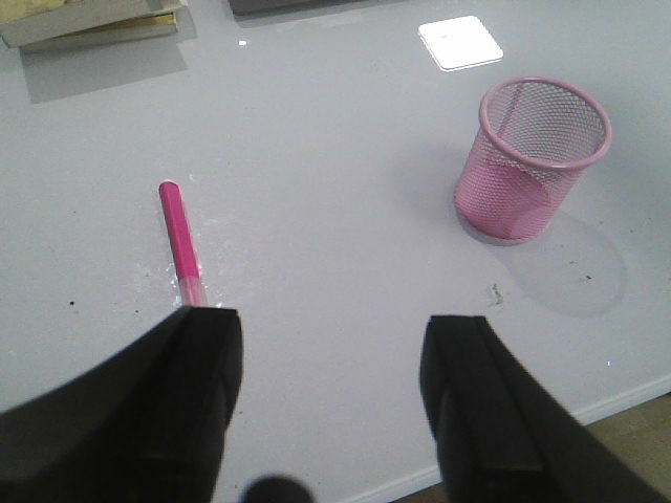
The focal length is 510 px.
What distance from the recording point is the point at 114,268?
0.390 m

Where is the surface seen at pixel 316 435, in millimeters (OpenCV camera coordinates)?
(-13, 132, 328)

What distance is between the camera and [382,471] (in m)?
0.319

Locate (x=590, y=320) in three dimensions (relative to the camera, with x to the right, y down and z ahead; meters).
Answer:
(0.186, 0.067, 0.379)

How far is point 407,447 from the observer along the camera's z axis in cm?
32.6

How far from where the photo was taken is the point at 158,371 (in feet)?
0.296

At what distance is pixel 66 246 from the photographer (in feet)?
1.310

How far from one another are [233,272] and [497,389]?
0.320 m

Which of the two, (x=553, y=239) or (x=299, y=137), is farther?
(x=299, y=137)

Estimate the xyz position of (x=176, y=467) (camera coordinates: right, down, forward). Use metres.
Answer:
(-0.023, 0.035, 0.076)

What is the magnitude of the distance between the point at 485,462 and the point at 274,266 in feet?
1.076

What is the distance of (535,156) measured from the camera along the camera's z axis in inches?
16.39

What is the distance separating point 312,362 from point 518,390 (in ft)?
0.913

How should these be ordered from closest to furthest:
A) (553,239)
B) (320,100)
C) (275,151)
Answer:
(553,239), (275,151), (320,100)

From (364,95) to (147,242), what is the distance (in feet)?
0.807

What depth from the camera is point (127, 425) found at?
77 millimetres

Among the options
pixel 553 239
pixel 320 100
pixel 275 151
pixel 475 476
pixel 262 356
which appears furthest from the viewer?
pixel 320 100

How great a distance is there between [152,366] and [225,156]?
383 millimetres

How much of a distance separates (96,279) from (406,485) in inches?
10.23

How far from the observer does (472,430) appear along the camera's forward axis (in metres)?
0.080

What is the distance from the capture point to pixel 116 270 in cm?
38.9

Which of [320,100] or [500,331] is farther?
[320,100]

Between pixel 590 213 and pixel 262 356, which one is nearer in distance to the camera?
pixel 262 356
